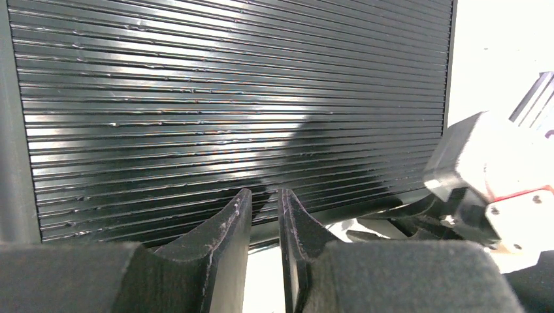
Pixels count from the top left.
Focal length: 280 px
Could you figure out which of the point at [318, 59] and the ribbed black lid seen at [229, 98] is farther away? point at [318, 59]
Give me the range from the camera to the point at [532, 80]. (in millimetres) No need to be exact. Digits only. 461
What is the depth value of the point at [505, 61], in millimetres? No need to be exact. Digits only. 405
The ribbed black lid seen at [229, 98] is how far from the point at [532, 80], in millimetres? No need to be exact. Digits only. 557
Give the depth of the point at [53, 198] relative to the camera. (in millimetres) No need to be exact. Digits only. 106
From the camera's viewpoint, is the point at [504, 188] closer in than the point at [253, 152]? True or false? true
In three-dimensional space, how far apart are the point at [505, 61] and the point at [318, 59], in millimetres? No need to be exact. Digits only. 400
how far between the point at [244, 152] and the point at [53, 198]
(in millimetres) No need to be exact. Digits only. 80
